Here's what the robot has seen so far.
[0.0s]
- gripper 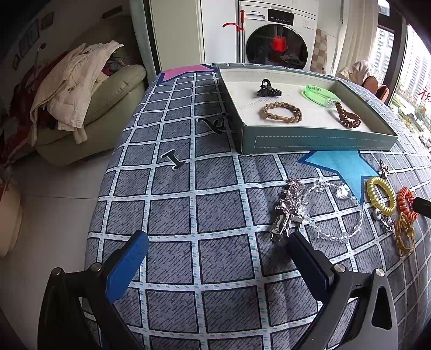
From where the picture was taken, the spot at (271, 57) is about 92.1 centimetres away.
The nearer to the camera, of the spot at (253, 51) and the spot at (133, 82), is the spot at (133, 82).
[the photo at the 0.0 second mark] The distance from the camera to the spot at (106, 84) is 54.1 centimetres.
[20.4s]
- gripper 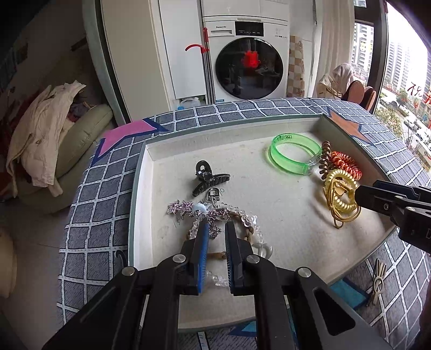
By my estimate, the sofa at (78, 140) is 54.1 centimetres from the camera.
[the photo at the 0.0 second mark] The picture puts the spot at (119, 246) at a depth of 10.7 centimetres.
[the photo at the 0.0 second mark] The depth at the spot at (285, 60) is 92.1 centimetres.
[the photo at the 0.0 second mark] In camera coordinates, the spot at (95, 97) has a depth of 55.5 centimetres.
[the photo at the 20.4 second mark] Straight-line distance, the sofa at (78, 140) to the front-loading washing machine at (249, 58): 113.1 centimetres.
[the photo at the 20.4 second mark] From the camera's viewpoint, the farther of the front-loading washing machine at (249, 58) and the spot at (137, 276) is the front-loading washing machine at (249, 58).
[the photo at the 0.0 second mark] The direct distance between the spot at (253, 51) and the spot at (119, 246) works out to 132.5 centimetres.
